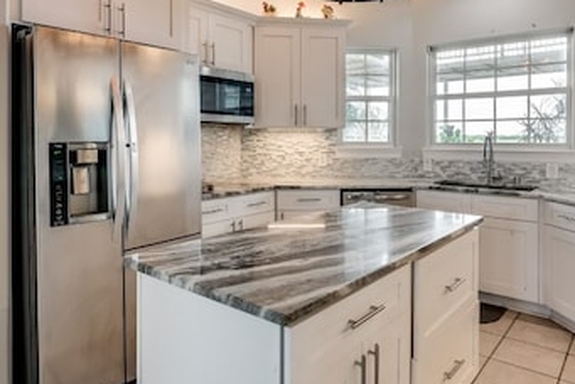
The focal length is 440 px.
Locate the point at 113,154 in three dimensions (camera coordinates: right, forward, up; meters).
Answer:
(-0.88, 2.21, 0.20)

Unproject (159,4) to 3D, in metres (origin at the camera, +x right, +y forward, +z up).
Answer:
(-0.82, 2.66, 1.20)

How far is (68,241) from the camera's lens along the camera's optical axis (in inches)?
83.7

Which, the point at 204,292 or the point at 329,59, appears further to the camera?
the point at 329,59

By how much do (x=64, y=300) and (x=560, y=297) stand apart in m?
3.11

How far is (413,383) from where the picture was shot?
1.75 metres

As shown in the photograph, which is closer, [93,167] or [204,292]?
[204,292]

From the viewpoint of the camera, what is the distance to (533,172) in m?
3.75

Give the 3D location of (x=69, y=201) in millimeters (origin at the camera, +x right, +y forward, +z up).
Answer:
(-1042, 2126, -32)

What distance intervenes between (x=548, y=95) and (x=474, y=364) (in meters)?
2.53

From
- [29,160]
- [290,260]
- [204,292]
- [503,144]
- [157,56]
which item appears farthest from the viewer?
[503,144]

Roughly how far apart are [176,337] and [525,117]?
3.60 m

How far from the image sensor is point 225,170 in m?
4.21

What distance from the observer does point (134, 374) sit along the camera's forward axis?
2.50m

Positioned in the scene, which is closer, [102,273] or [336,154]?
[102,273]

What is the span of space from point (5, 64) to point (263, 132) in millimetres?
2628

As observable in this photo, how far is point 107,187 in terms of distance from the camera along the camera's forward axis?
225 centimetres

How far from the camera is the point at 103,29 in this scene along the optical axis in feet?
7.91

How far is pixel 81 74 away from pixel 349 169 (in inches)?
112

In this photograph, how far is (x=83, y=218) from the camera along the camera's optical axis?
7.12 feet

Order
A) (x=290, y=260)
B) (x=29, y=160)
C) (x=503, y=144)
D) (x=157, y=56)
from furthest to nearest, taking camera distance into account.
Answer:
(x=503, y=144), (x=157, y=56), (x=29, y=160), (x=290, y=260)

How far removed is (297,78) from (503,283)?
2.37m

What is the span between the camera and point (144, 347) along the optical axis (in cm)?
156
